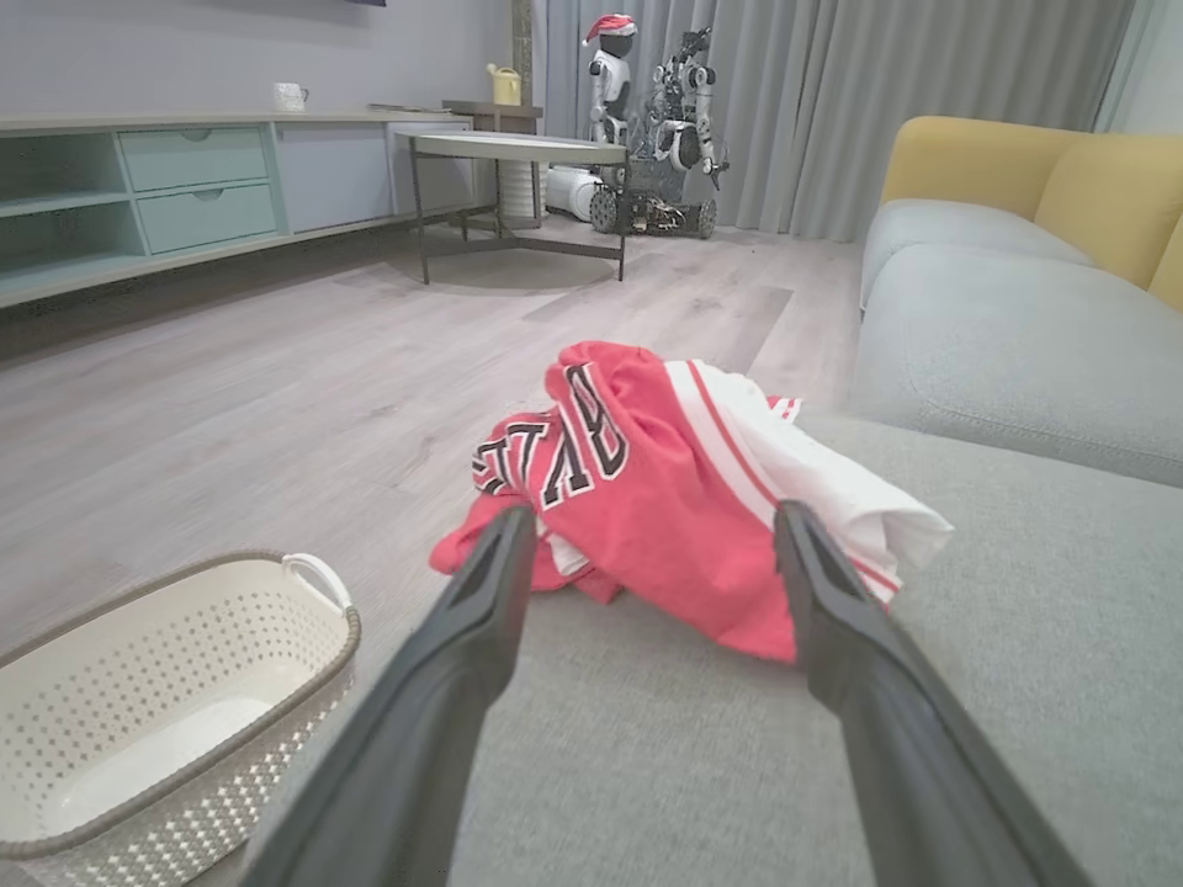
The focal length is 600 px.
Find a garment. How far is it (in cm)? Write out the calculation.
Location: (661, 492)
Edge pixels: (672, 615), (737, 373)
Span in the image = sqrt((737 - 672)^2 + (615 - 373)^2) = 251 px
True span ≈ 12.0 cm
Distance = focal length * true span / span in the image = 600 * 12.0 / 251 = 28.7 cm
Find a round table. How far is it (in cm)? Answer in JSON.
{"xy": [514, 155], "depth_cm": 187.1}
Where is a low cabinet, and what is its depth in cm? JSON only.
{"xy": [107, 211], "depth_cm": 147.0}
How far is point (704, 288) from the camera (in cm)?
233.1
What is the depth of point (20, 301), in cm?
124.6
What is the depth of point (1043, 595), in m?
0.32
